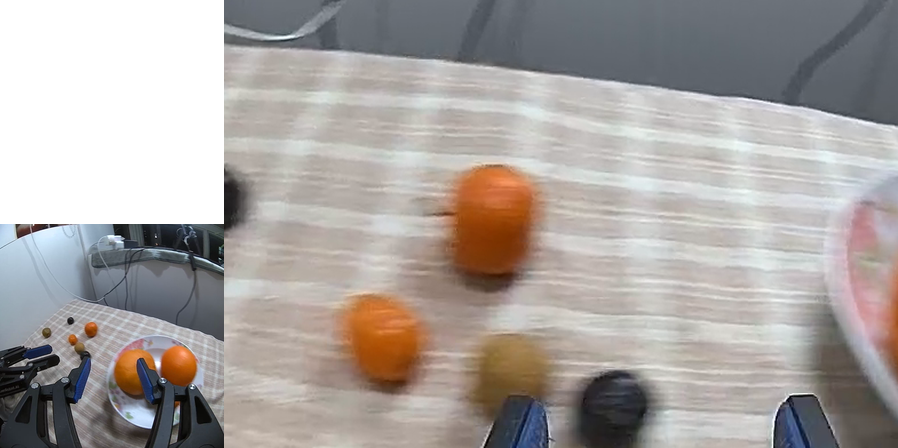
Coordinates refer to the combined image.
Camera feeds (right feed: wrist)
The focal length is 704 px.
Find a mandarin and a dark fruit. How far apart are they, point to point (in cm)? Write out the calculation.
Mandarin: pixel (493, 219), depth: about 22.4 cm
Dark fruit: pixel (613, 413), depth: about 19.2 cm
Offset across the image: about 6.9 cm
Depth offset = 22.4 - 19.2 = 3.2 cm
Distance = sqrt(offset across the image^2 + depth offset^2) = sqrt(6.9^2 + 3.2^2) = 7.6 cm
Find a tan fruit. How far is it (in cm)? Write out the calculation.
Pixel: (512, 373)
Edge pixels: (470, 386), (547, 354)
Span in pixels = sqrt((547 - 470)^2 + (386 - 354)^2) = 83 px
Physical span: about 2.4 cm
Depth = focal length * physical span / span in pixels = 704 * 2.4 / 83 = 20.4 cm
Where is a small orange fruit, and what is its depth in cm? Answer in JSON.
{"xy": [381, 339], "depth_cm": 19.2}
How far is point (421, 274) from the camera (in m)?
0.23
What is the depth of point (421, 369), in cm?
20.7
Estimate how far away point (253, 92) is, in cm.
28.1
